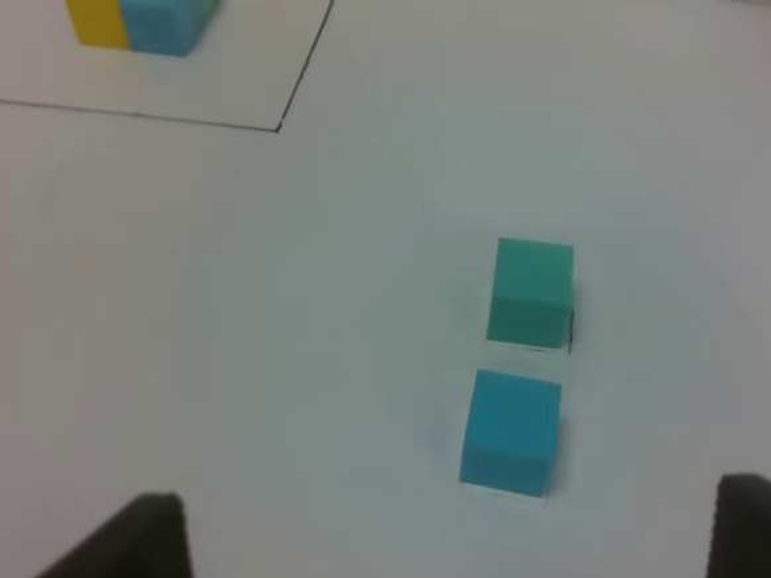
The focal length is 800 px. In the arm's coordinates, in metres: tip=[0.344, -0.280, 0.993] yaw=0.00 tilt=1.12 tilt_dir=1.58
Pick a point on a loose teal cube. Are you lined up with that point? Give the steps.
Loose teal cube: at (531, 293)
Where the gripper would land if lowered straight down: below the image
Gap right in the image ≈ 0.063 m
Gap up in the image ≈ 0.220 m
Image right, in the arm's axes = (cos(yaw), sin(yaw)) = (cos(0.00), sin(0.00)) = (1.000, 0.000)
Image up, in the arm's axes = (-sin(yaw), cos(yaw)) = (0.000, 1.000)
Move = gap right × image right + gap up × image up = 0.063 × (1.000, 0.000) + 0.220 × (0.000, 1.000) = (0.063, 0.220) m
New position = tip + move = (0.344, -0.280) + (0.063, 0.220) = (0.407, -0.060) m
Distance to move = √(0.063² + 0.220²) = 0.229 m
Lined up (within 0.02 m)? 0.229 ≥ 0.02, so no
